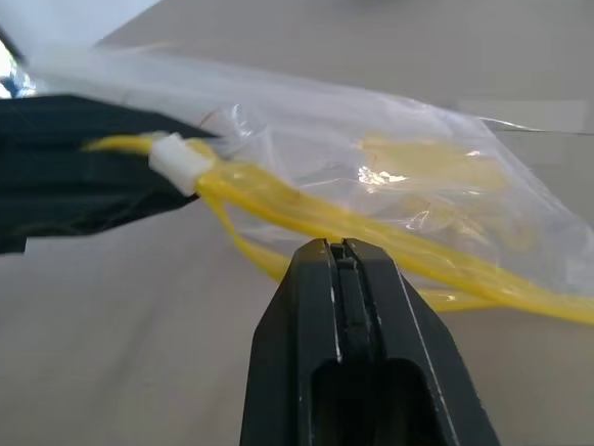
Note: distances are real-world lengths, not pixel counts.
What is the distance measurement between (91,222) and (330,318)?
0.072 meters

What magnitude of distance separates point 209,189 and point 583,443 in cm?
12.9

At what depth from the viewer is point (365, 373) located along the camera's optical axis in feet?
0.200

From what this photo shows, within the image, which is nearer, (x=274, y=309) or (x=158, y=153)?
(x=274, y=309)

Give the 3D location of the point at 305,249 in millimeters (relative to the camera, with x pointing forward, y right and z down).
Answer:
(79, 2, 5)

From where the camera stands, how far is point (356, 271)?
0.243 feet

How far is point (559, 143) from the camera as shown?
0.656 feet

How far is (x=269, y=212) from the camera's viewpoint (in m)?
0.099

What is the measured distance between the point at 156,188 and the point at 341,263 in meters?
0.055

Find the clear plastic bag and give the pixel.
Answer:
(382, 179)

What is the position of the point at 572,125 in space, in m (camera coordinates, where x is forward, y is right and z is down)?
(0.209, 0.144, -0.051)

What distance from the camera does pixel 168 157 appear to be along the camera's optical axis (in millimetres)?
99

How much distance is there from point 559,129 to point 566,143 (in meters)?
0.013

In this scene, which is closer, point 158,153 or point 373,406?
point 373,406

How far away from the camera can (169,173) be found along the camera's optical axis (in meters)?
0.100

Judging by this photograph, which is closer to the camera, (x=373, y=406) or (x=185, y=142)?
(x=373, y=406)

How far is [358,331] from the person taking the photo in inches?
2.51

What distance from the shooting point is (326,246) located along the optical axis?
0.083 meters
